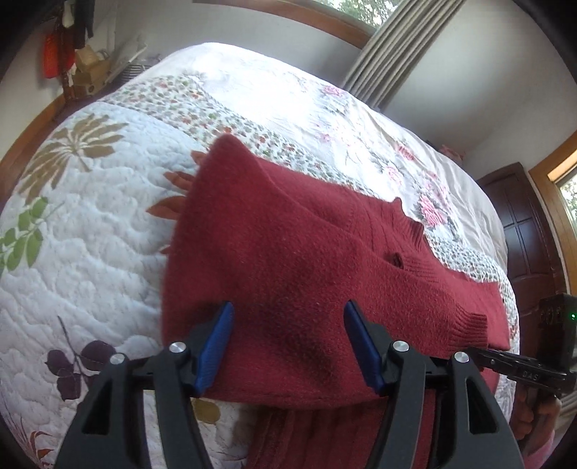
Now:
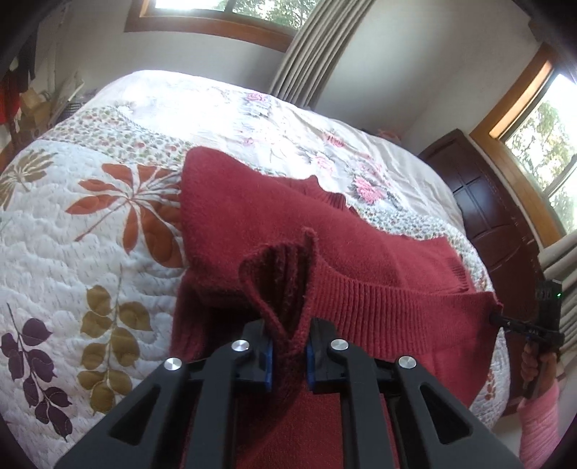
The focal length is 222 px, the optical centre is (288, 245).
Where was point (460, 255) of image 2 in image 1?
[502, 300]
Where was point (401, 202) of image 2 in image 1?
[458, 230]
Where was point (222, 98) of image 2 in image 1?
[298, 86]
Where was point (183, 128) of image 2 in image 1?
[259, 112]
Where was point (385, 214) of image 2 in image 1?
[447, 245]
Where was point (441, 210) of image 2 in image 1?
[491, 245]
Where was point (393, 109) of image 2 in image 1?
[460, 127]
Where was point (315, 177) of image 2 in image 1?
[398, 200]
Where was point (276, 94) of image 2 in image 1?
[348, 89]
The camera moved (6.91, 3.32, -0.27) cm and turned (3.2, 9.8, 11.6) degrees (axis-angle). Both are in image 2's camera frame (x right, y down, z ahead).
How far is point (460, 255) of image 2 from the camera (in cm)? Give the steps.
Match in image 1: (502, 300)
Lens distortion: too large to triangulate
Estimated depth: about 47.5 cm
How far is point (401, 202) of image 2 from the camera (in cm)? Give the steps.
Match in image 1: (458, 230)
Lens distortion: too large to triangulate
Estimated depth: about 79.3 cm
